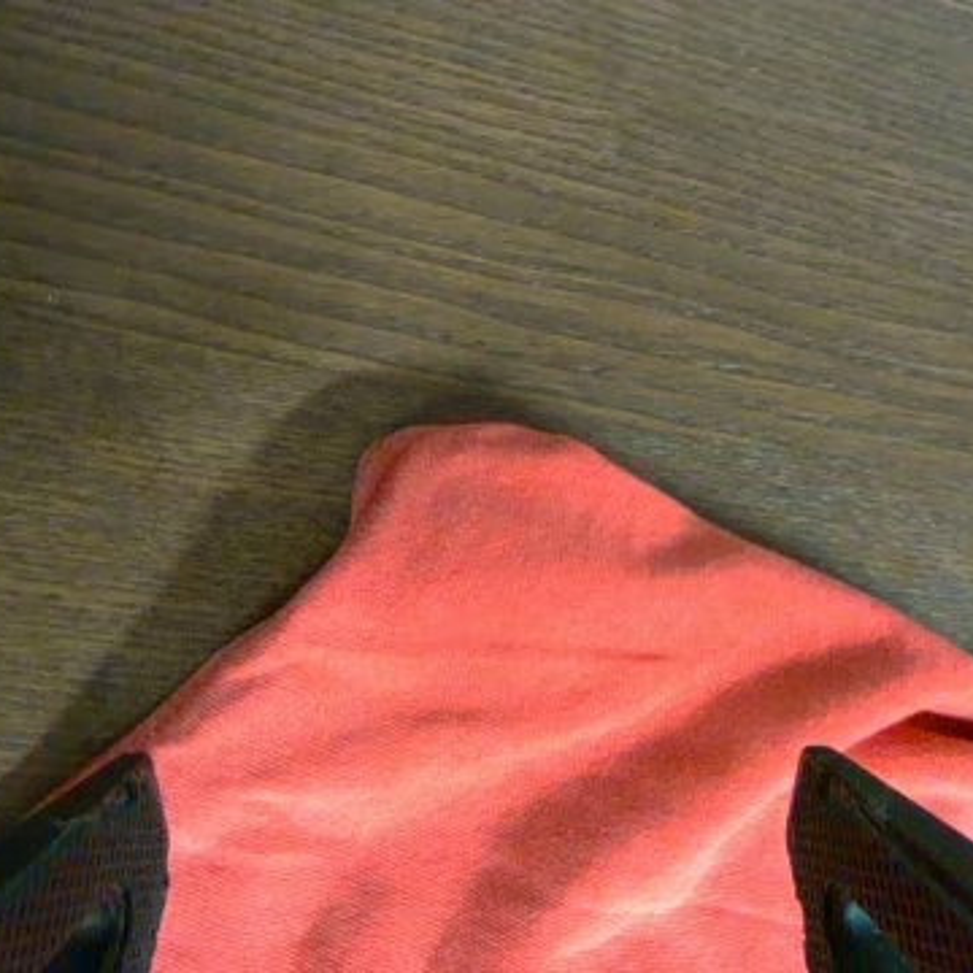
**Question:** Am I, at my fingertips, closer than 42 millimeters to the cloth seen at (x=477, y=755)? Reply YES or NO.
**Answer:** NO

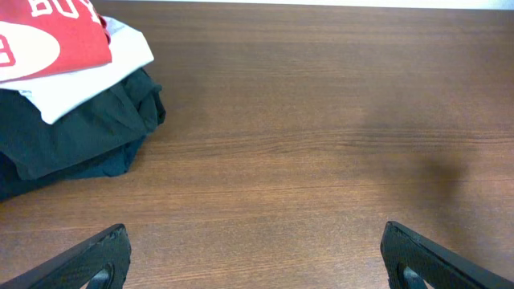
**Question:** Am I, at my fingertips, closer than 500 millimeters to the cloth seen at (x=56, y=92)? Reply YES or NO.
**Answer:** YES

